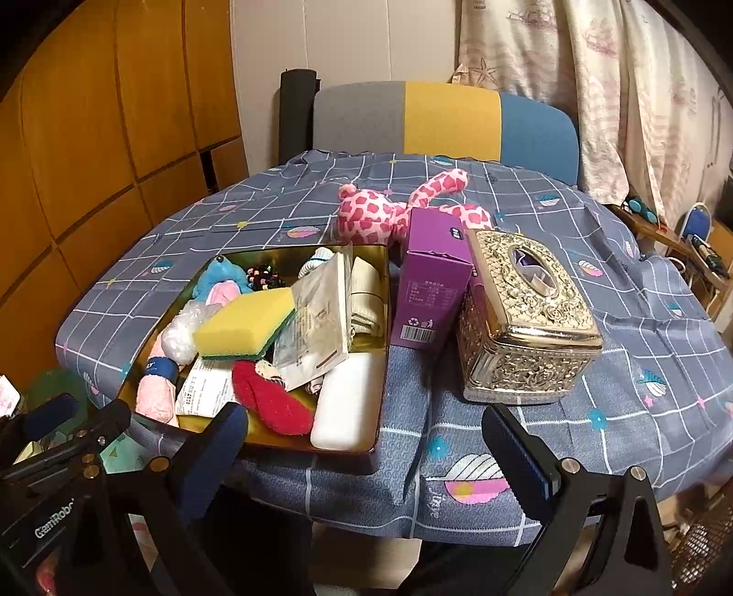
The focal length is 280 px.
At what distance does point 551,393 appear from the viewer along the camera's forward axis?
0.219 meters

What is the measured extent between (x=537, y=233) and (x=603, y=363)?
1.195 feet

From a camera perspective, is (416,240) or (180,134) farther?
(180,134)

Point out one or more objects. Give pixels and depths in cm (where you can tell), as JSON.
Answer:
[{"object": "ornate gold tissue box", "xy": [522, 317], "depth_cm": 18.6}, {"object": "yellow sponge", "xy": [245, 323], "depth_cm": 22.7}, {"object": "purple carton", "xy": [433, 280], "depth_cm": 24.0}, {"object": "chair", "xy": [449, 122], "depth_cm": 83.5}, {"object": "white case", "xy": [351, 404], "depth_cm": 23.5}, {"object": "gold tin tray", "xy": [383, 321]}]

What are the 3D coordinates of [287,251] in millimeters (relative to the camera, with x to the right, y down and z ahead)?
(-110, -100, 387)

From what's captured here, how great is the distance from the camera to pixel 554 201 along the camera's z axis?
60.7 cm

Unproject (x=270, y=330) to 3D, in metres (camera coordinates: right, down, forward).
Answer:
(-0.084, 0.009, 0.246)

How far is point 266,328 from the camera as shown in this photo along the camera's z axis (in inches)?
9.40

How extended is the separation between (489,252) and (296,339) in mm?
211

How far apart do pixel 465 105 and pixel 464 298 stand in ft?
3.299

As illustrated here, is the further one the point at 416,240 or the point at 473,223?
the point at 473,223

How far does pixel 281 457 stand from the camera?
0.194m

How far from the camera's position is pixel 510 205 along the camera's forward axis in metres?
0.660

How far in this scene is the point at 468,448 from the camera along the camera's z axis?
0.215m

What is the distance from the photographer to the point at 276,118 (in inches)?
44.34

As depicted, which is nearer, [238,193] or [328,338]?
[328,338]

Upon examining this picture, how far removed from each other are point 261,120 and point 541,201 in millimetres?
1364

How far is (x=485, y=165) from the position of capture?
2.685ft
